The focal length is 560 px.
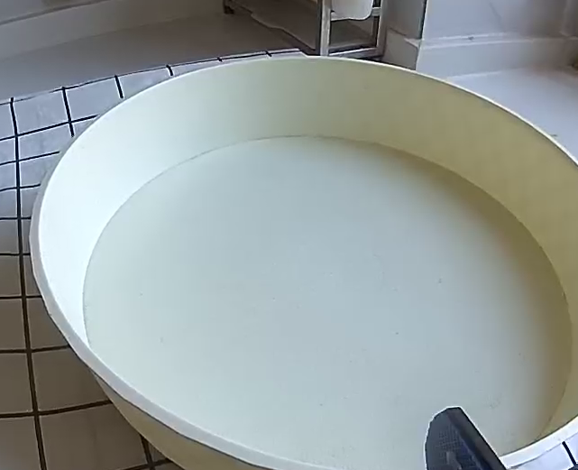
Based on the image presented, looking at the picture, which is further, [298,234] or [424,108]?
[424,108]

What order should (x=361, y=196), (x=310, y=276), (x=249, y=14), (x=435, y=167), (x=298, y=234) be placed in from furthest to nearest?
(x=249, y=14)
(x=435, y=167)
(x=361, y=196)
(x=298, y=234)
(x=310, y=276)

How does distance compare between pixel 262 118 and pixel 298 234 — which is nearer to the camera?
pixel 298 234

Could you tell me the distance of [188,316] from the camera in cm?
26.1

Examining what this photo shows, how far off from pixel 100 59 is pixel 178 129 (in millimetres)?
279

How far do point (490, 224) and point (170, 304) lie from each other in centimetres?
20.1

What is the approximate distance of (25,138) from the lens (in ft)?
1.375

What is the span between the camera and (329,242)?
1.012ft

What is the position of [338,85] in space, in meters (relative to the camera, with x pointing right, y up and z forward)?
(0.036, 0.103, 0.372)

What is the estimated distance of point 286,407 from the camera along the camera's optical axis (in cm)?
22.6

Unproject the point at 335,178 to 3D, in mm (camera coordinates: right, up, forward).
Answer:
(30, 36, 355)

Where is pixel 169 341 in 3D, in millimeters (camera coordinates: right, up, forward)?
(-55, -49, 250)

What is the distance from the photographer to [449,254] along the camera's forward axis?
0.309 meters

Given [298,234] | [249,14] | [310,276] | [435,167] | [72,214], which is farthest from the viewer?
[249,14]

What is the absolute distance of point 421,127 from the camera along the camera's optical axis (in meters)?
0.371

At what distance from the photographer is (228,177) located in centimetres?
34.9

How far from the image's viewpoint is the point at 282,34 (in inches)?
22.47

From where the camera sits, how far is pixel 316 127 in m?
0.386

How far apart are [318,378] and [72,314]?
11.2 cm

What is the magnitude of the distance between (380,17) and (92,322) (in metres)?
0.431

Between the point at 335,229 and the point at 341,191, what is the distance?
0.122 feet

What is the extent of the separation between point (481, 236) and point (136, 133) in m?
0.216

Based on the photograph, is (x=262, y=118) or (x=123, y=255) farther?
(x=262, y=118)
